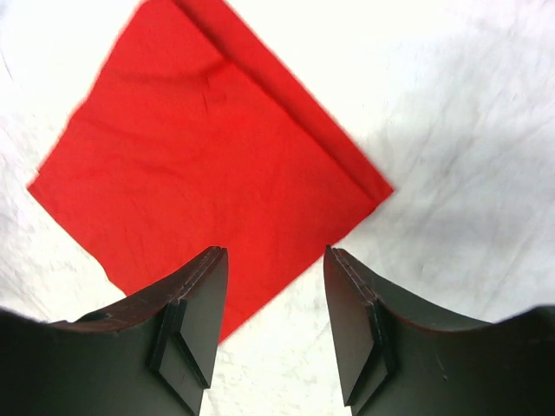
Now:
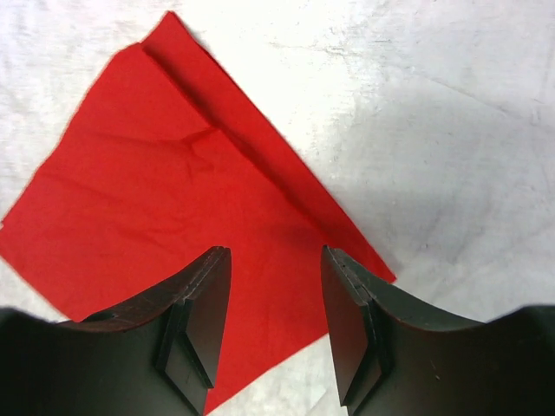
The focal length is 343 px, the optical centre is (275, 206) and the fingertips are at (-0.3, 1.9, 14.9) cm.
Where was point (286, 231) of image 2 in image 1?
[295, 154]
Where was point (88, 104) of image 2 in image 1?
[119, 49]
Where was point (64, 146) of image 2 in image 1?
[96, 91]
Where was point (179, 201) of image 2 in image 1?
[196, 133]
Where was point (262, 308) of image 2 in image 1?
[273, 230]
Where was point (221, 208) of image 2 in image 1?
[235, 136]
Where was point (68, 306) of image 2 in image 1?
[95, 245]
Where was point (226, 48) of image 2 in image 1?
out of view
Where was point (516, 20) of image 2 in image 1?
out of view
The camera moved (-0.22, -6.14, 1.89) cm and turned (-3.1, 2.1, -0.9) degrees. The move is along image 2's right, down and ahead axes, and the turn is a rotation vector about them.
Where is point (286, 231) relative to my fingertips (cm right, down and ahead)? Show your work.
In image 1: (295, 154)
Lens distortion: small
Corrected for the turn = (295, 154) rotated by (3.1, -2.1, 0.9) degrees = (284, 135)
Disparity in y = 135 - 231 = -96 px
Pixels from centre = 135 - 206 = -71 px
Depth = (focal length · move down - pixels from centre · move ahead) / disparity = (343 · (-6.14) - (-71) · 1.89) / (-96) = (-2106.02 - (-134.19)) / (-96) = -1971.83 / (-96) = 20.5 cm
Right of the camera = (x - centre x) · depth / focal length = (286 - 275) · 20.5 / 343 = 0.7 cm
Down from the camera = (y - centre y) · depth / focal length = (231 - 206) · 20.5 / 343 = 1.5 cm
Offset = (right, down, depth) - fingertips = (0.7, 1.5, 20.5) - (-0.3, 1.9, 14.9) = (1.0, -0.4, 5.6) cm
Between the fingers? no
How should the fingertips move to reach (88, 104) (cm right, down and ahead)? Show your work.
In image 1: (119, 49)
Lens distortion: small
Corrected for the turn = (119, 49) rotated by (3.1, -2.1, 0.9) degrees = (102, 20)
Disparity in y = 20 - 104 = -84 px
Pixels from centre = 20 - 206 = -186 px
Depth = (focal length · move down - pixels from centre · move ahead) / disparity = (343 · (-6.14) - (-186) · 1.89) / (-84) = (-2106.02 - (-351.54)) / (-84) = -1754.48 / (-84) = 20.9 cm
Right of the camera ≈ -11.5 cm
Down from the camera ≈ -6.4 cm
Offset = (right, down, depth) - fingertips = (-11.5, -6.4, 20.9) - (-0.3, 1.9, 14.9) = (-11.2, -8.3, 6.0) cm
Between the fingers? no
